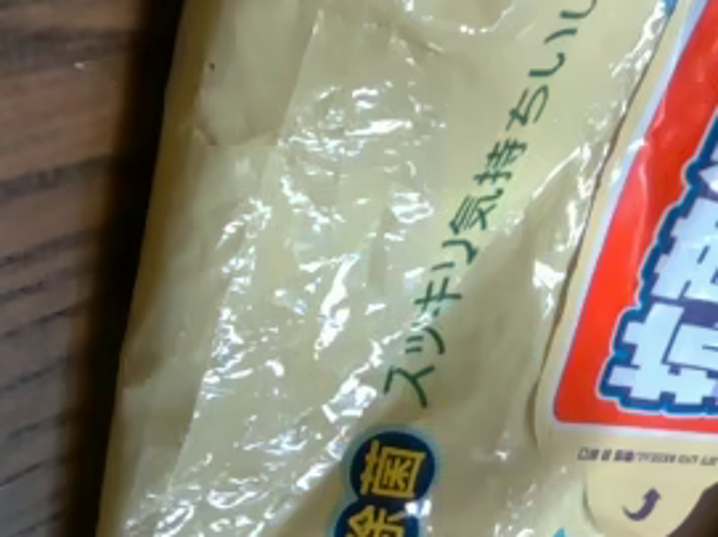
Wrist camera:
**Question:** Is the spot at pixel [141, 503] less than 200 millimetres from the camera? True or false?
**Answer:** true

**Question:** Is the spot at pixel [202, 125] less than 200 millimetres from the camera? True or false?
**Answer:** true

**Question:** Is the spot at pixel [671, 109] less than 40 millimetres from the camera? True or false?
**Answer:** false

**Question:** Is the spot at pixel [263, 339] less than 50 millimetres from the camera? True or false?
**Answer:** false

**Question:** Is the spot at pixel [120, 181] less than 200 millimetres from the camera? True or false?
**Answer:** true

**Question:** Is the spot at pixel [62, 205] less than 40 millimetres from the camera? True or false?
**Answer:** false

